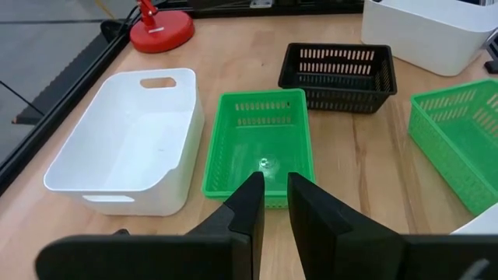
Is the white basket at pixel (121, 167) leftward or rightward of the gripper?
Left.
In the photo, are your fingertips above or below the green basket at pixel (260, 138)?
Below.
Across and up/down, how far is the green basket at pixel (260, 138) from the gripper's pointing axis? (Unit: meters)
Right by 0.002 m; down by 0.065 m.
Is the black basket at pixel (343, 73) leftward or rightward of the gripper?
Right.
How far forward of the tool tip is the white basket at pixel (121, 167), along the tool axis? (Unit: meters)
0.231 m.
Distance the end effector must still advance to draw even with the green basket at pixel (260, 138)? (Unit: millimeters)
253 mm.
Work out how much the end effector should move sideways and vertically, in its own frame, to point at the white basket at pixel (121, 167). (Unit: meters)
Left by 0.198 m; down by 0.102 m.
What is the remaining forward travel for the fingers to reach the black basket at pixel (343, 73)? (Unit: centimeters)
34.9 cm.
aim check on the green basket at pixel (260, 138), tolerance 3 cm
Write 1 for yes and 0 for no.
0
